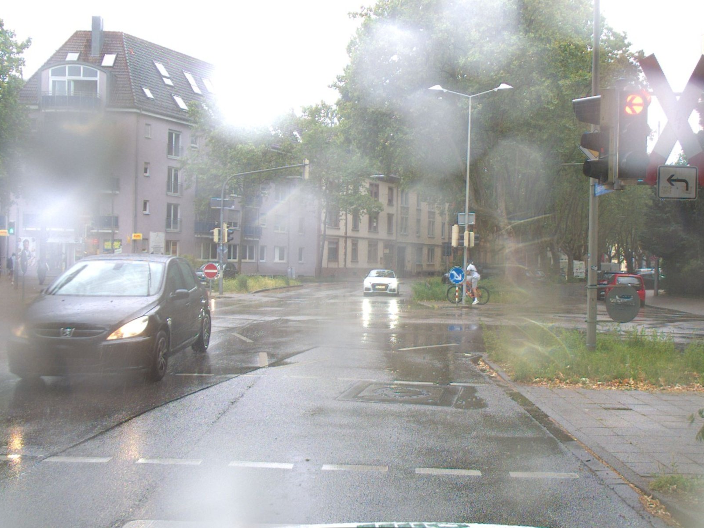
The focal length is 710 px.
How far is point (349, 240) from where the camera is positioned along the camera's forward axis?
77953 millimetres

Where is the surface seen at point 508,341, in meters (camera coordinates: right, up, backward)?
(2.39, -1.13, -10.73)

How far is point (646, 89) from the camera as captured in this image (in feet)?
22.8

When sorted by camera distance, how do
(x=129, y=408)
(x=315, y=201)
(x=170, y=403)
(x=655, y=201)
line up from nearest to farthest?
1. (x=655, y=201)
2. (x=170, y=403)
3. (x=129, y=408)
4. (x=315, y=201)

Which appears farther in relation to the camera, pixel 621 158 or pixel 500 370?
pixel 500 370

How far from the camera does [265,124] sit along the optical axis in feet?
172

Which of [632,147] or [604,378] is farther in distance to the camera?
[604,378]

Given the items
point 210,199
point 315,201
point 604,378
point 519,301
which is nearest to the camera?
point 604,378

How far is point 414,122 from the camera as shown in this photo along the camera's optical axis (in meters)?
33.9

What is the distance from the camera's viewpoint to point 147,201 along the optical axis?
54391 mm

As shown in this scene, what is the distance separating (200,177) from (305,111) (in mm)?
17509

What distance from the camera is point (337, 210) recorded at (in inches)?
2488

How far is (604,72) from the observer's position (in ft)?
23.1

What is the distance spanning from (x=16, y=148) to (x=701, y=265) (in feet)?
129

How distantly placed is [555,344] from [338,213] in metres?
52.8

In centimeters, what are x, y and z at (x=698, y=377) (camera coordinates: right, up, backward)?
(460, -144, -930)

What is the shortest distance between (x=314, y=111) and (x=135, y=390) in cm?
5709

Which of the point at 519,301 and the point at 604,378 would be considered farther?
the point at 519,301

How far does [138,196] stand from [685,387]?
49.4 meters

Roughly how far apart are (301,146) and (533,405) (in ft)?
193

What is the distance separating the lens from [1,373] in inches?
322

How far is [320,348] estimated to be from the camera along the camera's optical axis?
1209 centimetres

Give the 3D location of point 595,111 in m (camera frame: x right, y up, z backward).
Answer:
(2.46, 1.48, -7.11)
